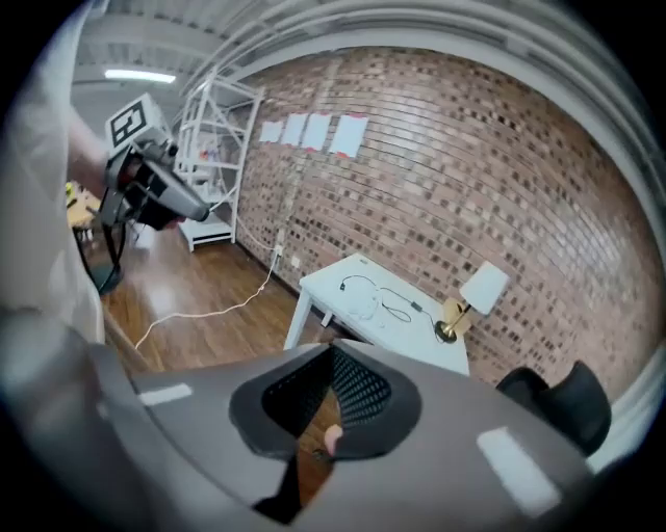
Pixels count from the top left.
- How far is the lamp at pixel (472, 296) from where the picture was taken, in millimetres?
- 492 mm.
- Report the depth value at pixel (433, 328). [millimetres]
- 625 mm.
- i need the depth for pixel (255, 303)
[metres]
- 1.304 m.
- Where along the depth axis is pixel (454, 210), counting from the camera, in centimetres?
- 72.4 cm.
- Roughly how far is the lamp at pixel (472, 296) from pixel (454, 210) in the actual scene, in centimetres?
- 50.4 cm.
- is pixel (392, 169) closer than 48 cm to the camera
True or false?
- False.
